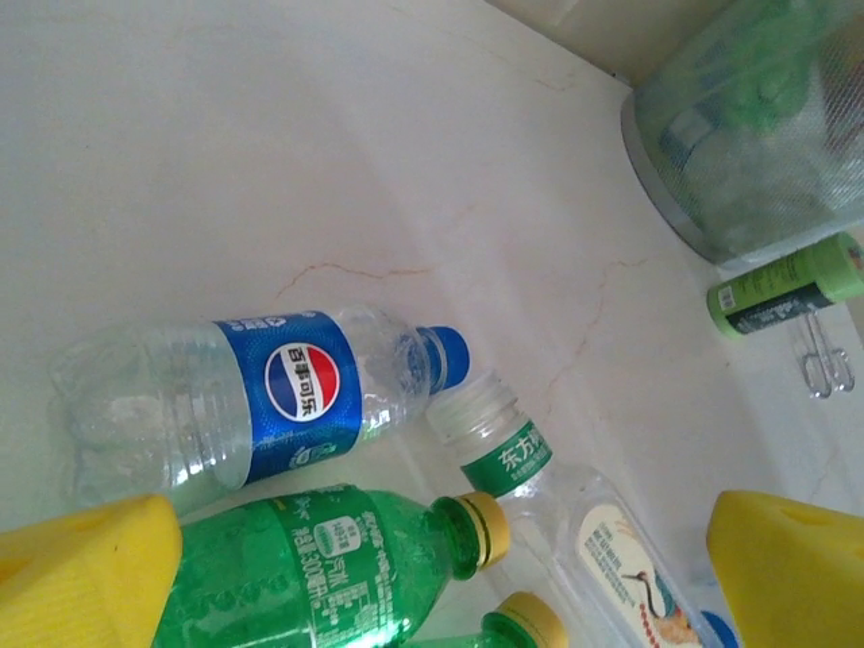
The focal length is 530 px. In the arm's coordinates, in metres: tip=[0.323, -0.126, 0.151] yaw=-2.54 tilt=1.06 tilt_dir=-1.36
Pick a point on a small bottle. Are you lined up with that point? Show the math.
Small bottle: at (583, 552)
Spot straight below the gripper: (289, 552)
Offset right in the image: about 0.121 m
Offset up in the image: about 0.004 m
Image right, in the arm's axes = (cos(yaw), sin(yaw)) = (cos(-2.54), sin(-2.54)) = (-0.824, -0.566)
Image up, in the arm's axes = (-sin(yaw), cos(yaw)) = (0.566, -0.824)
Move = offset right * image right + offset up * image up = 0.121 * (-0.824, -0.566) + 0.004 * (0.566, -0.824) = (-0.097, -0.072) m
New position = tip + move = (0.323, -0.126) + (-0.097, -0.072) = (0.226, -0.198) m
Length of the move = sqrt((-0.097)^2 + (-0.072)^2) = 0.121 m
Lined up (within 0.02 m)? 0.121 >= 0.02, so no
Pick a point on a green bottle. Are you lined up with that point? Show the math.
Green bottle: at (340, 566)
Spot straight below the gripper: (289, 552)
Offset right in the image: about 0.015 m
Offset up in the image: about -0.003 m
Image right, in the arm's axes = (cos(yaw), sin(yaw)) = (cos(-2.54), sin(-2.54)) = (-0.824, -0.566)
Image up, in the arm's axes = (-sin(yaw), cos(yaw)) = (0.566, -0.824)
Move = offset right * image right + offset up * image up = 0.015 * (-0.824, -0.566) + (-0.003) * (0.566, -0.824) = (-0.014, -0.006) m
New position = tip + move = (0.323, -0.126) + (-0.014, -0.006) = (0.309, -0.132) m
Length of the move = sqrt((-0.014)^2 + (-0.006)^2) = 0.015 m
Lined up (within 0.02 m)? 0.015 < 0.02, so yes
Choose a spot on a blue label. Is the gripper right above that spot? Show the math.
Blue label: at (294, 358)
Spot straight below the gripper: (289, 552)
Offset right in the image: about -0.005 m
Offset up in the image: about 0.059 m
Image right, in the arm's axes = (cos(yaw), sin(yaw)) = (cos(-2.54), sin(-2.54)) = (-0.824, -0.566)
Image up, in the arm's axes = (-sin(yaw), cos(yaw)) = (0.566, -0.824)
Move = offset right * image right + offset up * image up = -0.005 * (-0.824, -0.566) + 0.059 * (0.566, -0.824) = (0.038, -0.046) m
New position = tip + move = (0.323, -0.126) + (0.038, -0.046) = (0.361, -0.172) m
Length of the move = sqrt(0.038^2 + (-0.046)^2) = 0.060 m
Lined up (within 0.02 m)? 0.060 >= 0.02, so no
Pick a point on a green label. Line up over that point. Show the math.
Green label: at (517, 459)
Spot straight below the gripper: (289, 552)
Offset right in the image: about 0.099 m
Offset up in the image: about 0.041 m
Image right, in the arm's axes = (cos(yaw), sin(yaw)) = (cos(-2.54), sin(-2.54)) = (-0.824, -0.566)
Image up, in the arm's axes = (-sin(yaw), cos(yaw)) = (0.566, -0.824)
Move = offset right * image right + offset up * image up = 0.099 * (-0.824, -0.566) + 0.041 * (0.566, -0.824) = (-0.058, -0.090) m
New position = tip + move = (0.323, -0.126) + (-0.058, -0.090) = (0.265, -0.216) m
Length of the move = sqrt((-0.058)^2 + (-0.090)^2) = 0.107 m
Lined up before moving (within 0.02 m)? 0.107 >= 0.02, so no
